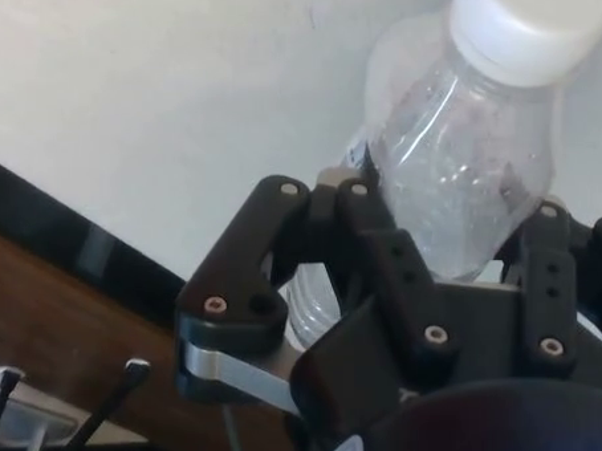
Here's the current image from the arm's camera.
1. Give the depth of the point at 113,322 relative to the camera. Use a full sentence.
As far as I can tell, the point at 113,322 is 0.928 m from the camera.
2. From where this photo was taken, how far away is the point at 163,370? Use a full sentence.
As far as I can tell, the point at 163,370 is 1.027 m from the camera.
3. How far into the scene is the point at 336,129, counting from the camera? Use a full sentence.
The point at 336,129 is at a depth of 0.485 m.
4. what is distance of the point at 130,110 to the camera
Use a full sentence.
In this image, the depth of the point at 130,110 is roughly 0.514 m.
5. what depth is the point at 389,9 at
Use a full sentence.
The depth at the point at 389,9 is 0.399 m.
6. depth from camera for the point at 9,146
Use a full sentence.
The camera is separated from the point at 9,146 by 0.582 m.
